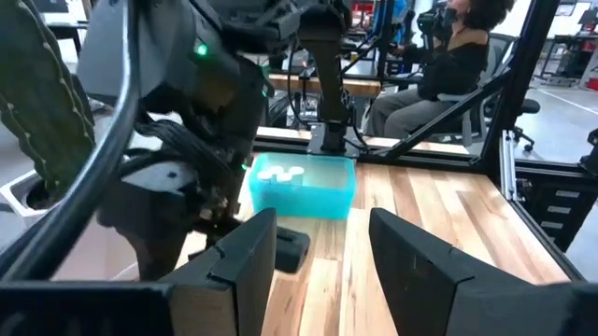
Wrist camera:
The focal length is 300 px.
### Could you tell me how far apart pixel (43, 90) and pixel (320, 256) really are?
379mm

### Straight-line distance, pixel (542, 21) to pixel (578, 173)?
364mm

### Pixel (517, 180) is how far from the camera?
693mm

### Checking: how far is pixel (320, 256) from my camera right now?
452mm

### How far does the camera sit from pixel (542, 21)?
553mm

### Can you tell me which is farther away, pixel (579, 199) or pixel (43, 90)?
Pixel (579, 199)

